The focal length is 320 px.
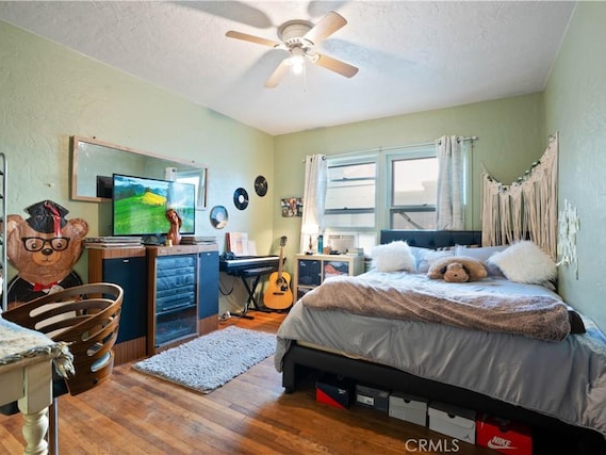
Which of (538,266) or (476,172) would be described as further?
(476,172)

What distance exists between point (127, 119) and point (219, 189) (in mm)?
1319

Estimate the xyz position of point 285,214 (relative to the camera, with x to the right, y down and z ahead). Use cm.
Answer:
(-27, -19, 481)

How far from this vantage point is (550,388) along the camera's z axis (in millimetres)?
1472

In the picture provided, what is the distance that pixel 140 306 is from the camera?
2741 millimetres

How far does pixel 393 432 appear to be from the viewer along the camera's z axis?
178 centimetres

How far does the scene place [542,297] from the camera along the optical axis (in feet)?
5.43

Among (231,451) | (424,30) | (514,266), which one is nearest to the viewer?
(231,451)

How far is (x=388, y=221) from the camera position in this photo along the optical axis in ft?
13.5

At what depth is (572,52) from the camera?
7.09 ft

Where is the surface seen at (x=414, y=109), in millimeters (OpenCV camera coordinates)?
(1328, -1413, 3832)

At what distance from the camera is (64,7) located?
2021 mm

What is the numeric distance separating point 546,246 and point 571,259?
2.29 ft

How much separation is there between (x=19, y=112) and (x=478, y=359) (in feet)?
11.0

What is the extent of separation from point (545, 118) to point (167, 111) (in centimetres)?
378

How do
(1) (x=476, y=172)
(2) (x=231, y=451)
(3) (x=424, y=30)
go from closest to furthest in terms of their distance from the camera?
(2) (x=231, y=451)
(3) (x=424, y=30)
(1) (x=476, y=172)

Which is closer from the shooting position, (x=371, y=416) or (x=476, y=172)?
(x=371, y=416)

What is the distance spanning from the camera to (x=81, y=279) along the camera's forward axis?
8.40 ft

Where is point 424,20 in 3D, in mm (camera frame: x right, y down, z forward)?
(821, -1407, 2185)

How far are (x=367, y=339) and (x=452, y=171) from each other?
2.56 metres

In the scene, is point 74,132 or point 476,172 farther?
point 476,172

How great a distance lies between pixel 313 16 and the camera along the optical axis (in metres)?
2.14

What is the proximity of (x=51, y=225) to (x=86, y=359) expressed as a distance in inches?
64.0
